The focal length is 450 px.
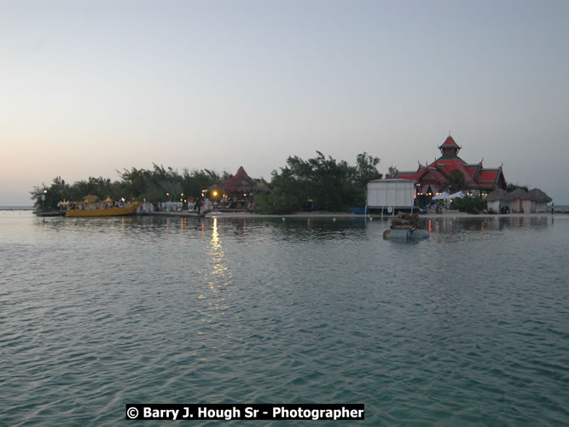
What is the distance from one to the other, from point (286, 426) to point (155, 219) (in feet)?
221

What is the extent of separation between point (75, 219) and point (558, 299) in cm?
7895

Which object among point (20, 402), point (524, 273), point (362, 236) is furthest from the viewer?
point (362, 236)

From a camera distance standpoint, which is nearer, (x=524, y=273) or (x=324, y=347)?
(x=324, y=347)

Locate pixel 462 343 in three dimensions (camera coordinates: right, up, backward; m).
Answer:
(4.12, -3.01, -10.31)

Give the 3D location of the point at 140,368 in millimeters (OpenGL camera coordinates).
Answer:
(-2832, -3045, -8881)

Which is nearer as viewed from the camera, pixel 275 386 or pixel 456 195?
pixel 275 386

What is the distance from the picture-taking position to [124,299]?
49.0ft

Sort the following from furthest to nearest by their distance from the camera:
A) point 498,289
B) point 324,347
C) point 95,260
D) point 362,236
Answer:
point 362,236, point 95,260, point 498,289, point 324,347

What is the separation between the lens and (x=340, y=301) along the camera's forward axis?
14586mm

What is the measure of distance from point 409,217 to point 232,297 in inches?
1021

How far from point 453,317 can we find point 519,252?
1677 cm

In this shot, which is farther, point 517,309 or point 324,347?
point 517,309

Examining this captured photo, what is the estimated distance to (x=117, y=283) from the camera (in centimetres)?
1787

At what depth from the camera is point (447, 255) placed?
2538cm

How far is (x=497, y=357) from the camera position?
9411 mm

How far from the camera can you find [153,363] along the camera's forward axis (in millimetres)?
9167

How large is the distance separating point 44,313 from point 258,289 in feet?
22.6

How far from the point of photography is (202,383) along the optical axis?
819 centimetres

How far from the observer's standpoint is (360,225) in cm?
5253

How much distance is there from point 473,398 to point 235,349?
493 centimetres

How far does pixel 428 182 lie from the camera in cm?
7843

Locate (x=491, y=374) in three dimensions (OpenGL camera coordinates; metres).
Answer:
(3.97, -3.08, -8.52)
